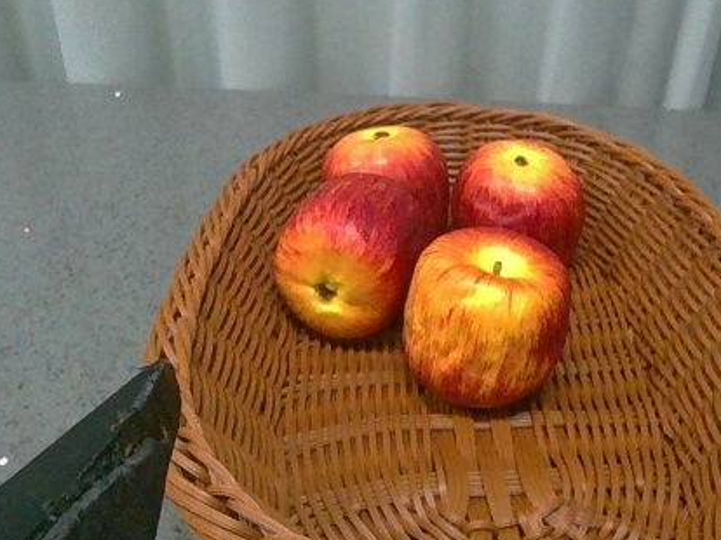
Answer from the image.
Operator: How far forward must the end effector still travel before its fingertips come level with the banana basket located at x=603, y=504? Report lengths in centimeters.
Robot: Roughly 8.6 cm ahead of the tips.
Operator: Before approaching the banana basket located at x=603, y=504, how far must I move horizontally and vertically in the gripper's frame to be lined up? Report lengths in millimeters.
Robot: It's 65 mm to the right and 139 mm down in the gripper's frame.
